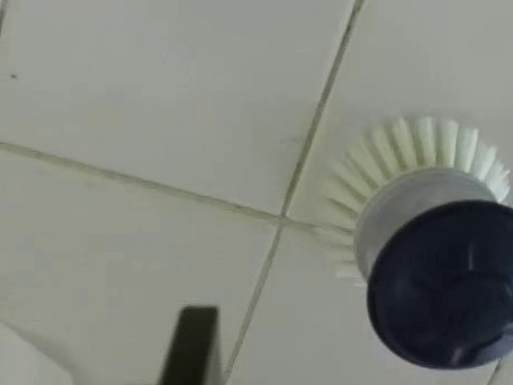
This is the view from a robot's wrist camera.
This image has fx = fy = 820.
Would a block dropped immediately to the image-left of the worktop at pixel (161, 6) crowd the space between the worktop at pixel (161, 6) and the blue-topped brush at pixel (443, 251)?

no

With x increasing to the right across the image, is the x-coordinate of the worktop at pixel (161, 6) greater than that of the blue-topped brush at pixel (443, 251)?

no

